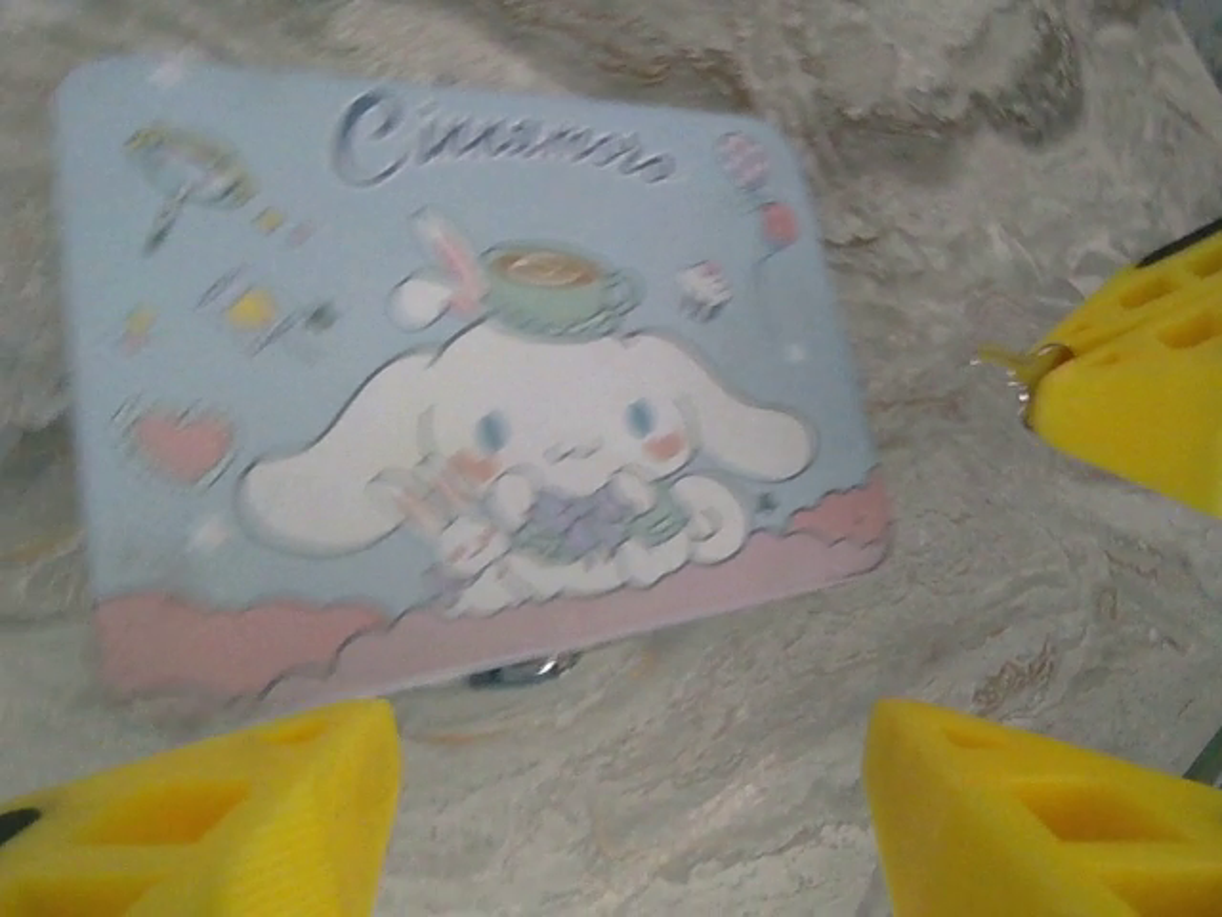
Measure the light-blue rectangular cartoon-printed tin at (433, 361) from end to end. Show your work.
Actual size ≈ 17.1 cm
Opposite edges: (77, 390), (841, 328)
Apparent size = √((841 - 77)² + (390 - 328)²) = 767 px
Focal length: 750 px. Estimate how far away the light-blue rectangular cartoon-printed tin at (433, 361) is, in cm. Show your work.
Depth = focal length × actual size / apparent size = 750 × 17.1 / 767 = 16.7 cm
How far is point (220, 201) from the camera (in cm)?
14.4
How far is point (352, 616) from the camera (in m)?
0.14
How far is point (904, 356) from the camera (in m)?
0.32
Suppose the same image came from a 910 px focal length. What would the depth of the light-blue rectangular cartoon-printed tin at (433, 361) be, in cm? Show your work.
Depth = focal length × actual size / apparent size = 910 × 17.1 / 767 = 20.3 cm
